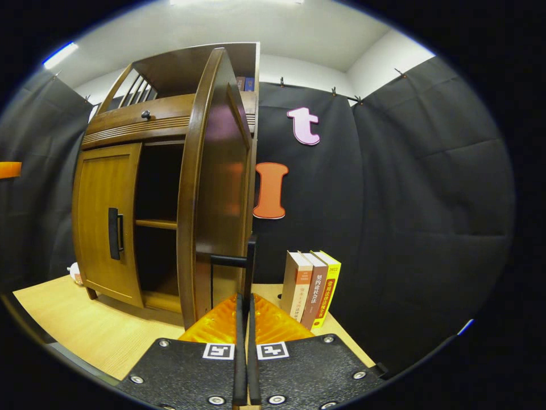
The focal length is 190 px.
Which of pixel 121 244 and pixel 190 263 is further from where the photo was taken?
pixel 121 244

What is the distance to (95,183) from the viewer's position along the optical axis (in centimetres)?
33.2

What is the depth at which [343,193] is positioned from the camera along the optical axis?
97.2 centimetres

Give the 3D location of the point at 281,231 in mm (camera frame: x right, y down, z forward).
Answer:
(48, 154, 932)

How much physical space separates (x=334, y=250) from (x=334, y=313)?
488 millimetres

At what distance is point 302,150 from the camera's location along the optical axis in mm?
960

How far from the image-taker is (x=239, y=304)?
0.350ft

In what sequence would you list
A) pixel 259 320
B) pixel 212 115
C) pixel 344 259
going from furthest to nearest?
pixel 344 259 > pixel 212 115 > pixel 259 320

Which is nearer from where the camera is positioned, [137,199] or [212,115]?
[212,115]

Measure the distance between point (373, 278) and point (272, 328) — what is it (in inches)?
38.51

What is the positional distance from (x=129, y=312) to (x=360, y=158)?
1.423 m

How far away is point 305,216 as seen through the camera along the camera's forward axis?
94.6 cm

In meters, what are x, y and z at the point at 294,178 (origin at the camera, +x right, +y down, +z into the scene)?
(0.118, -0.156, 0.945)

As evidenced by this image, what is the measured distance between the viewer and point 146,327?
1.081ft

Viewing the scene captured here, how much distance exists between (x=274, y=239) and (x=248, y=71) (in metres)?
0.971

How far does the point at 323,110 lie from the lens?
1.016m

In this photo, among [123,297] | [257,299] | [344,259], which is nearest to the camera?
[257,299]

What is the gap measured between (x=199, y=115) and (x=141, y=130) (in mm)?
351

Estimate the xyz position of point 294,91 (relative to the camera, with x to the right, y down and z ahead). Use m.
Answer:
(0.186, -0.866, 1.009)

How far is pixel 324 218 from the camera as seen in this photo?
0.955 metres

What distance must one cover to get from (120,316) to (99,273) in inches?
7.44

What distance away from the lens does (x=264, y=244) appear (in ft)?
3.026
